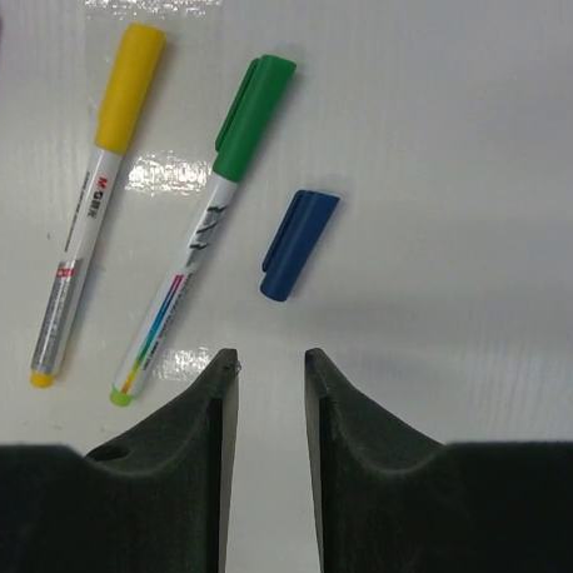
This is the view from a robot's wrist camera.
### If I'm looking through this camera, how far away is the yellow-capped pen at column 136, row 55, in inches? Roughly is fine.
~6 in

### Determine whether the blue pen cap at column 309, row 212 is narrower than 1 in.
yep

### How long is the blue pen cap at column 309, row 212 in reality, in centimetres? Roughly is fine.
~4 cm

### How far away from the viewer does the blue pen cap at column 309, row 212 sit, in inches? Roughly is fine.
~6 in

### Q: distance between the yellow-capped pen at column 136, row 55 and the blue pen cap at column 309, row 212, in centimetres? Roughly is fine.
~8 cm

